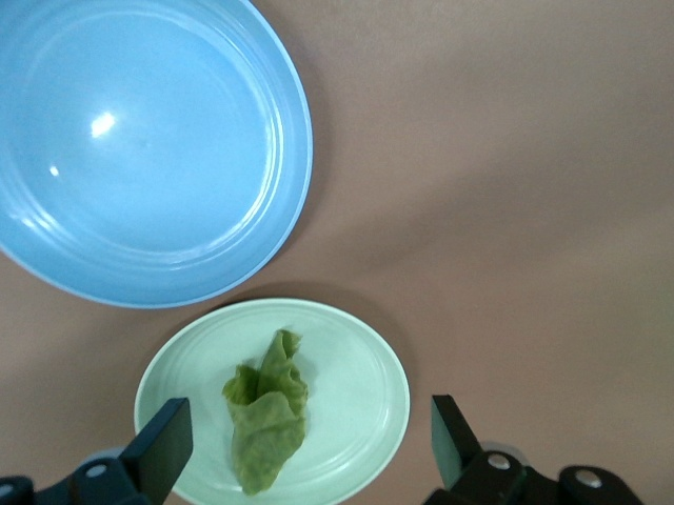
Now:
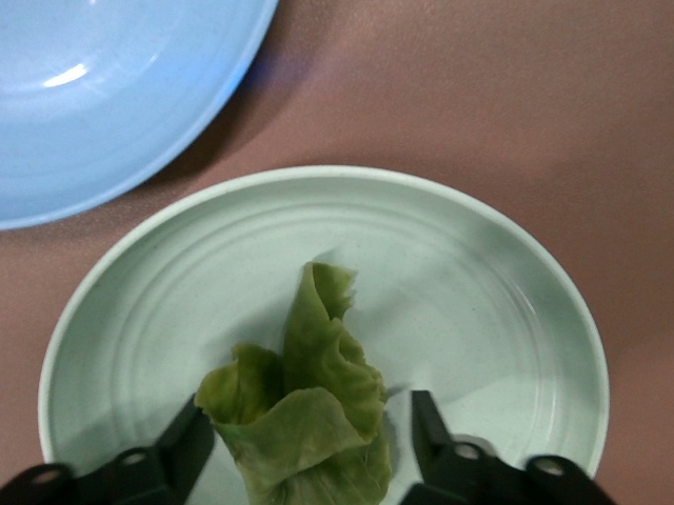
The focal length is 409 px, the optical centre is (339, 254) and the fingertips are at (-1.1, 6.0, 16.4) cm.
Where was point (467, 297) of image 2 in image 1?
[354, 353]
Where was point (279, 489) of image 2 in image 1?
[249, 437]
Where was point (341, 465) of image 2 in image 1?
[282, 428]
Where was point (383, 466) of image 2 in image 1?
[302, 431]
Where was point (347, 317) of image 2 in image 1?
[294, 356]
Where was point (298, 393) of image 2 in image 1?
[269, 394]
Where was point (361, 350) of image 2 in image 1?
[299, 373]
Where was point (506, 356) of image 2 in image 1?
[369, 385]
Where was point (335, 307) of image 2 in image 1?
[289, 352]
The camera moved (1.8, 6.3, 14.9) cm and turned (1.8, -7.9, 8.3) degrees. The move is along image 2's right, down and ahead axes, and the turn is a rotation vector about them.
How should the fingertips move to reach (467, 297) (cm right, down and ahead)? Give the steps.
Match in image 1: (354, 353)
Lens distortion: small
With the camera's turn undone = (354, 353) rotated by (-1.8, 7.9, -8.3) degrees = (427, 361)
Shift in y = 361 - 297 = 64 px
Pixels from centre = 361 - 254 = 107 px
Depth = (focal length * move down - pixels from centre * move ahead) / shift = (409 * 6.3 - 107 * 14.9) / 64 = (2576.7 - 1594.3) / 64 = 982.4 / 64 = 15.3 cm
Right of the camera = (x - centre x) * depth / focal length = (467 - 339) * 15.3 / 409 = 4.8 cm
Down from the camera = (y - centre y) * depth / focal length = (297 - 254) * 15.3 / 409 = 1.6 cm
Offset = (right, down, depth) - fingertips = (4.8, 1.6, 15.3) - (-1.1, 6.0, 16.4) = (5.9, -4.4, -1.1) cm
Would the fingertips close on that exact spot? no
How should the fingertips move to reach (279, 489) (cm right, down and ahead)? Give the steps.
Match in image 1: (249, 437)
Lens distortion: small
With the camera's turn undone = (249, 437) rotated by (-1.8, 7.9, -8.3) degrees = (334, 457)
Shift in x = 334 - 279 = 55 px
Pixels from centre = 334 - 339 = -5 px
Depth = (focal length * move right - pixels from centre * move ahead) / shift = (409 * 1.8 - (-5) * 14.9) / 55 = (736.2 - (-74.5)) / 55 = 810.7 / 55 = 14.7 cm
Right of the camera ~ -2.2 cm
Down from the camera ~ 8.6 cm
Offset = (right, down, depth) - fingertips = (-2.2, 8.6, 14.7) - (-1.1, 6.0, 16.4) = (-1.1, 2.6, -1.7) cm
Would the fingertips close on that exact spot? no
